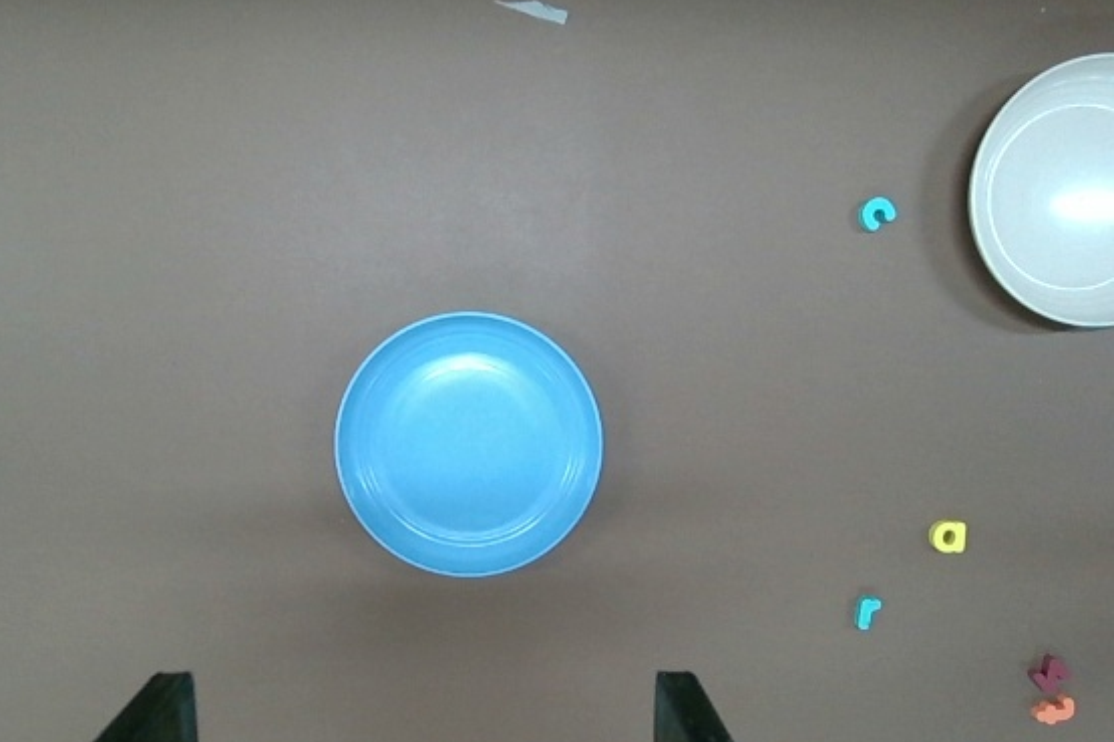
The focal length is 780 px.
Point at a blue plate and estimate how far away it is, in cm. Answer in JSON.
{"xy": [465, 441], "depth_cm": 59.5}
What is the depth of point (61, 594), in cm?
60.7
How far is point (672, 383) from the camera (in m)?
0.599
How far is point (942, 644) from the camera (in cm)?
61.8
